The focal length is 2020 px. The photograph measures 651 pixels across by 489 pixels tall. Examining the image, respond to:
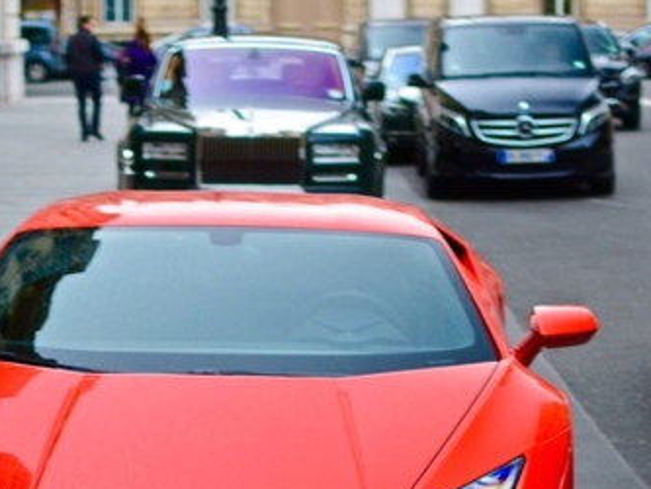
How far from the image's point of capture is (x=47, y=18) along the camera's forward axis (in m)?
66.4

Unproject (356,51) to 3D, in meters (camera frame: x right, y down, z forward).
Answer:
(0.51, -3.16, 33.20)

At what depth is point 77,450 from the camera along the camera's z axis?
5.00 metres

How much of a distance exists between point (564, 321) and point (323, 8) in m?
63.6

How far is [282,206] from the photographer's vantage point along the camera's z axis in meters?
6.64

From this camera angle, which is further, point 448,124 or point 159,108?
point 448,124

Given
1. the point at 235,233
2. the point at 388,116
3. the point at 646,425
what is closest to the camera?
the point at 235,233

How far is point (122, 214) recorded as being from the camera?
6453 millimetres

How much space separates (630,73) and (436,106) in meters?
11.1

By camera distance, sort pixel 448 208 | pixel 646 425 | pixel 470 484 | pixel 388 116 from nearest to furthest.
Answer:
pixel 470 484 → pixel 646 425 → pixel 448 208 → pixel 388 116

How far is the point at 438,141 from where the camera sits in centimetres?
2060

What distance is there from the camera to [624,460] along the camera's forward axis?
339 inches

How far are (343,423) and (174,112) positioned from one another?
11.9m

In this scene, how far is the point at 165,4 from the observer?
69255 mm

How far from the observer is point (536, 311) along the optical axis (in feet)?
20.7

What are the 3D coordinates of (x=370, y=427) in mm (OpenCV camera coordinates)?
(115, 468, 5190)

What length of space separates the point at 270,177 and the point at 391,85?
34.5 ft

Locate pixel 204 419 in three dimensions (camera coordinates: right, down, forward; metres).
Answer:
(-0.31, 0.45, 5.18)

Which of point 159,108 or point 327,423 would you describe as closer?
point 327,423

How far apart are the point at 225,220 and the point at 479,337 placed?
94cm

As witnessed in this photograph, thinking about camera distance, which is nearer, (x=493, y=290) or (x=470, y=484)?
(x=470, y=484)

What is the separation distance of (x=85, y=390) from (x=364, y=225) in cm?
138

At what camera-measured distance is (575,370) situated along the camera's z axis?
10.7m
